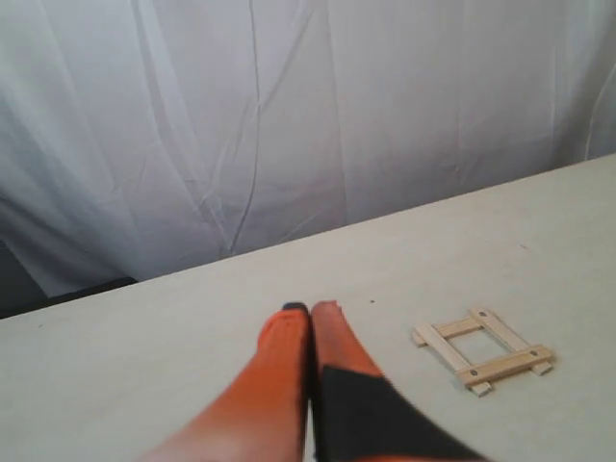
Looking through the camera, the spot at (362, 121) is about 34.6in away.
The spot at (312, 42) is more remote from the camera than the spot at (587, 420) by 12.3in.
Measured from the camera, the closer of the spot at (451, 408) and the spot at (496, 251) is the spot at (451, 408).
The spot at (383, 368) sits 21.6in from the camera.
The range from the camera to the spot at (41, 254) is 37.0in.
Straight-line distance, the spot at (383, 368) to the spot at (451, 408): 3.3in.
